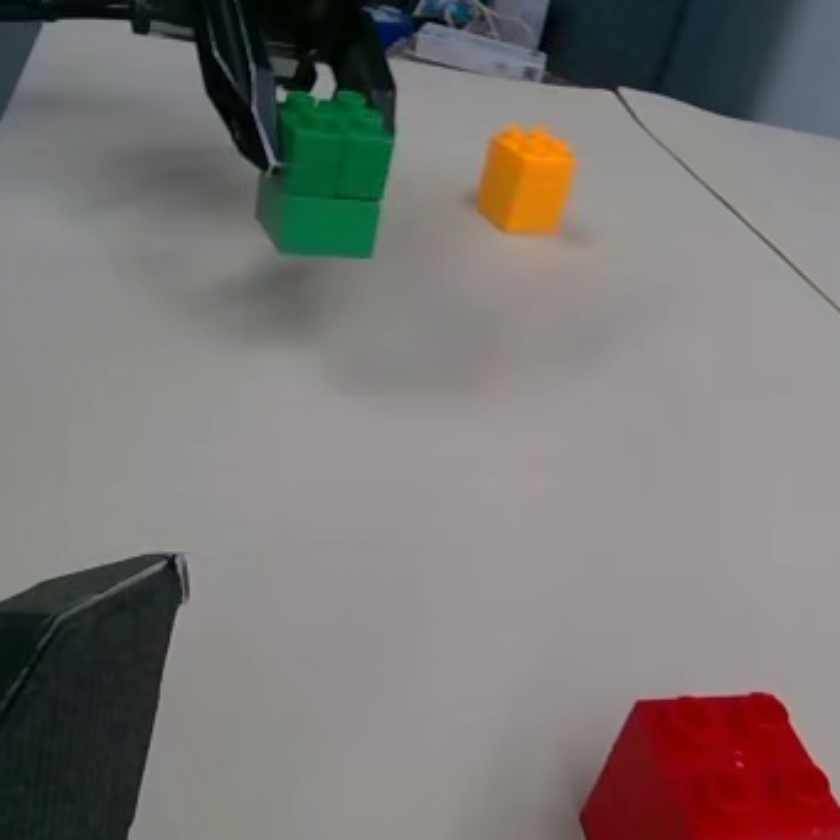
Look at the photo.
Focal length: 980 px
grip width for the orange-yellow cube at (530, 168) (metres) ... 0.039
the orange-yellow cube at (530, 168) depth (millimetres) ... 437
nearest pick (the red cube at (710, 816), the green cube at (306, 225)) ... red cube
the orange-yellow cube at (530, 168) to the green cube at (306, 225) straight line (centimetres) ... 15.2
